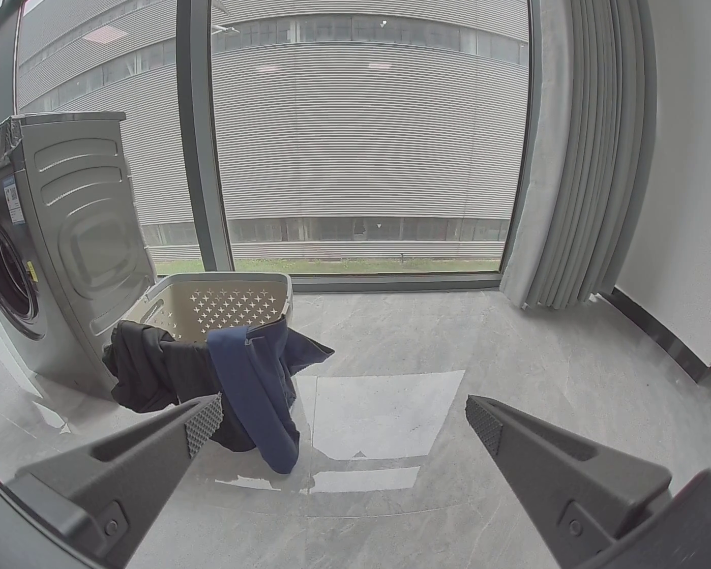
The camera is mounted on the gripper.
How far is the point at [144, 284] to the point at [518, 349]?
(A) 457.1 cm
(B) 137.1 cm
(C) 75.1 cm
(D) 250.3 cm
(B) 137.1 cm
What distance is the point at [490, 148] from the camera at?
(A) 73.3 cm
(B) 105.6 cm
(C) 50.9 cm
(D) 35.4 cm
(B) 105.6 cm
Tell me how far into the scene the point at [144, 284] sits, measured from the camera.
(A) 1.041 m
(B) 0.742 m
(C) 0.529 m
(B) 0.742 m
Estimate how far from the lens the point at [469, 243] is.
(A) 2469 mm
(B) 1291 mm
(B) 1291 mm
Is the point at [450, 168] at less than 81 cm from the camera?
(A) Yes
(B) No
(B) No
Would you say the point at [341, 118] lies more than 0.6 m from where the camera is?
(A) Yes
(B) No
(A) Yes
